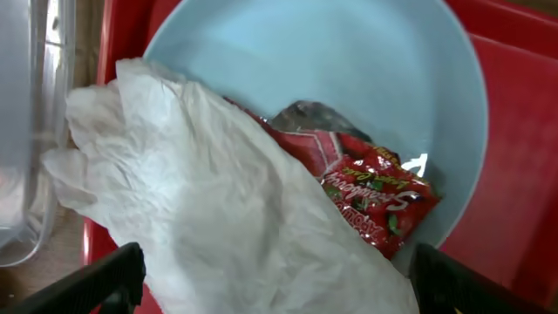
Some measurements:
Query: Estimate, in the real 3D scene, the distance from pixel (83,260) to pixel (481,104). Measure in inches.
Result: 8.9 inches
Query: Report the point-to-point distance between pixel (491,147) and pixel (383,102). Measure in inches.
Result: 3.4 inches
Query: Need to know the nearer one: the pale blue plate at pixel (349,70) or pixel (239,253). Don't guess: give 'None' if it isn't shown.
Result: pixel (239,253)
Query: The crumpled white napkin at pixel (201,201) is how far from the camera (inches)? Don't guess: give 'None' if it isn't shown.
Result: 5.0 inches
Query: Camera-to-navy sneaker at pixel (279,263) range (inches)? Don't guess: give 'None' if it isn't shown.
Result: None
